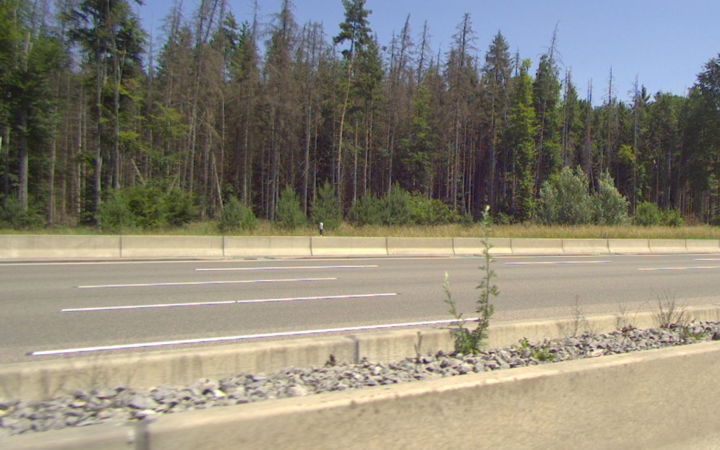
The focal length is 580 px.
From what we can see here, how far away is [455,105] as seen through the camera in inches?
2489

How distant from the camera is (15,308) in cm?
1021

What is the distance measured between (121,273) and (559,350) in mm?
14288

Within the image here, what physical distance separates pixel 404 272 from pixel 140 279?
6.70 metres

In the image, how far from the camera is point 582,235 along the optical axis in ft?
116

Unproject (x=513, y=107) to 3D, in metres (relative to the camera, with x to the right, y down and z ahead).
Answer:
(17.28, -12.71, 63.26)

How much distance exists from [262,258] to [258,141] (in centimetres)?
5583

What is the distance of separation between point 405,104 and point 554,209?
2362 cm

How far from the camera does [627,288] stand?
1302 centimetres

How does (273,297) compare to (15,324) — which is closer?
(15,324)

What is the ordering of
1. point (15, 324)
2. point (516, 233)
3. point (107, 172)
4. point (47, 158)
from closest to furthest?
point (15, 324)
point (516, 233)
point (107, 172)
point (47, 158)

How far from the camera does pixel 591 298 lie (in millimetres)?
11274

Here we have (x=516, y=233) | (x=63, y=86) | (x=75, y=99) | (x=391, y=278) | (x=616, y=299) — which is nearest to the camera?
(x=616, y=299)

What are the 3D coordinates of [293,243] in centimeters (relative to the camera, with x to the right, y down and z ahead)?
(-268, 76, 2473)

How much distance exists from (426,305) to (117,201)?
33189 mm

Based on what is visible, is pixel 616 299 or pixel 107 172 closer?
pixel 616 299

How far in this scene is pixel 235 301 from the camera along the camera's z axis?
35.4ft

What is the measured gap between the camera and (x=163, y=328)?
323 inches

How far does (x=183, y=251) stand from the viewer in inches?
905

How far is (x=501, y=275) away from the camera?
52.8 ft

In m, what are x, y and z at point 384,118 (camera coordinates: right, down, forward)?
(3.42, -13.71, 77.87)

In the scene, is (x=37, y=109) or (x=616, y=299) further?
(x=37, y=109)

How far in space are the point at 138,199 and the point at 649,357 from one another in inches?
1697
